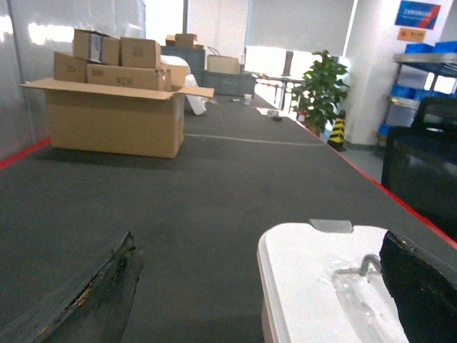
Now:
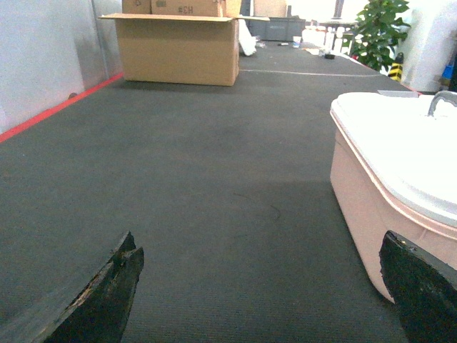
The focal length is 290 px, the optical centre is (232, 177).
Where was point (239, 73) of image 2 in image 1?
[184, 139]
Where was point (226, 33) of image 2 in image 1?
[167, 107]
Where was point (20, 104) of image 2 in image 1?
out of view
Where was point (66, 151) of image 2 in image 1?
out of view
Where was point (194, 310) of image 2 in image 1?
out of view
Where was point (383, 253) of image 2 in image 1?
on the gripper
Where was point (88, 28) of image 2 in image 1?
[10, 92]
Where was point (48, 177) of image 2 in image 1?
out of view
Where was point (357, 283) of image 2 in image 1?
out of view
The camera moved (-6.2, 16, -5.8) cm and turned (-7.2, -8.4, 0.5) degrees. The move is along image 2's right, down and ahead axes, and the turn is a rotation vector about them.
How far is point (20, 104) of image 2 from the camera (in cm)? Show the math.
In image 1: out of view, so can't triangulate
Estimated depth ~ 76.9 cm
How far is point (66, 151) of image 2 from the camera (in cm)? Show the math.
In image 1: out of view, so can't triangulate
Estimated depth ~ 63.4 cm
